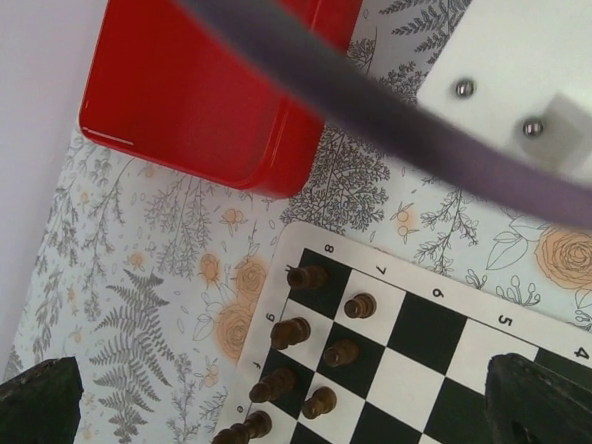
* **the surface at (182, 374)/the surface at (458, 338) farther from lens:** the surface at (182, 374)
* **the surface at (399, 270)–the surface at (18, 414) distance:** 0.230 m
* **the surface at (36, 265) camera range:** 0.441 m
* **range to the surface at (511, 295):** 0.245 m
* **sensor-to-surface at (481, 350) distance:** 0.248 m
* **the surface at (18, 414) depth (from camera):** 0.071 m
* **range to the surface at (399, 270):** 0.272 m
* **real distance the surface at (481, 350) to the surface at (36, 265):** 0.426 m
